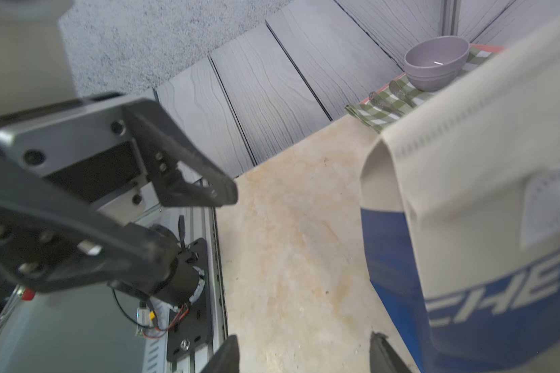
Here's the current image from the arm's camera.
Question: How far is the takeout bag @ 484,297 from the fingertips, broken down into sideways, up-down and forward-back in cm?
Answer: 8.3 right, 0.6 up, 1.6 forward

